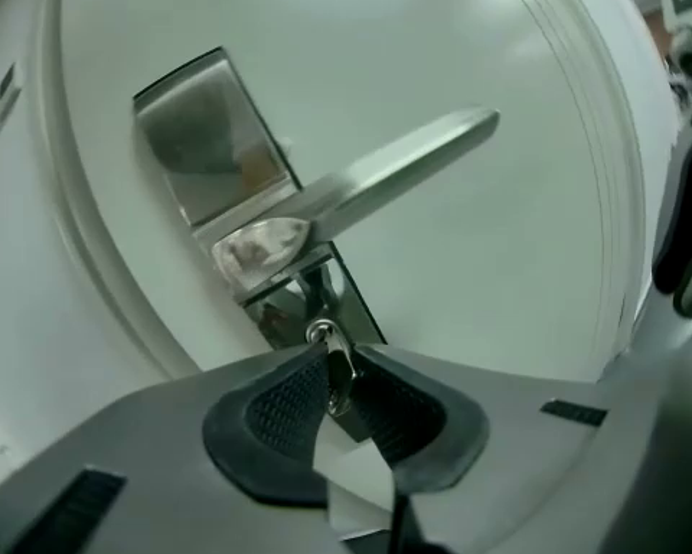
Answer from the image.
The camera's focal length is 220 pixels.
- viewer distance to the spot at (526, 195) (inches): 7.0
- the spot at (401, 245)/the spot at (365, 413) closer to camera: spot at (365, 413)
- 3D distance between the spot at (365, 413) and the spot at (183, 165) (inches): 6.3
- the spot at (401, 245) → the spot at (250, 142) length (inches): 4.7
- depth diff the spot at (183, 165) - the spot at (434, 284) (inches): -3.1
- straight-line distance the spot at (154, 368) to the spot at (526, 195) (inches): 16.3
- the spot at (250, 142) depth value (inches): 3.9
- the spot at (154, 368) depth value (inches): 6.7
